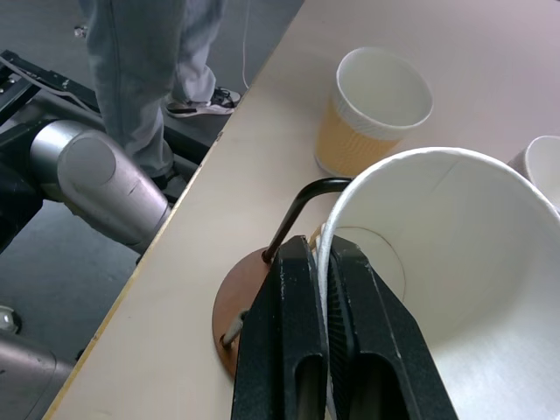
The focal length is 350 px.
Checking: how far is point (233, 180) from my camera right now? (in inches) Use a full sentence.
The z-distance from the camera to point (233, 180) is 10.9 inches.
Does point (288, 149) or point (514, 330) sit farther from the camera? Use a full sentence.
For point (288, 149) versus point (514, 330), the deeper object is point (288, 149).
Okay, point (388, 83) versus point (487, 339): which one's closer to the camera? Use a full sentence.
Depth-wise, of point (388, 83) and point (487, 339), the nearer is point (487, 339).
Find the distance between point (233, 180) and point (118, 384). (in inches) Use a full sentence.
A straight line from point (233, 180) to point (118, 384) would be 6.3 inches long.
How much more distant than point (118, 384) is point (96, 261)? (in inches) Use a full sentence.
How much farther point (96, 261) is than point (118, 384) from the camera: 28.6 inches.
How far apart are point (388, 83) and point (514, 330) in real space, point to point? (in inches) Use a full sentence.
Measured point to point, point (388, 83) and point (514, 330) are 8.0 inches apart.
